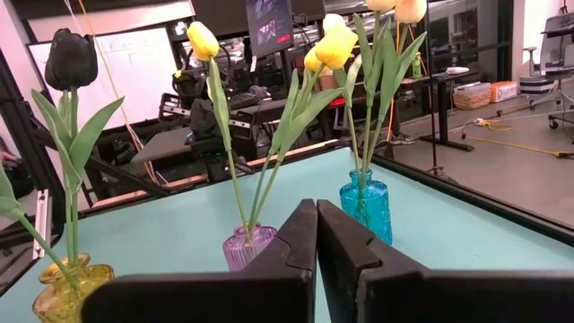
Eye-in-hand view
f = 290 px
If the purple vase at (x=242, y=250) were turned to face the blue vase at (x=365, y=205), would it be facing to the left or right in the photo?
right

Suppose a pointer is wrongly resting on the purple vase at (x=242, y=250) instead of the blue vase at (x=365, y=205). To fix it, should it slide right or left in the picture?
right

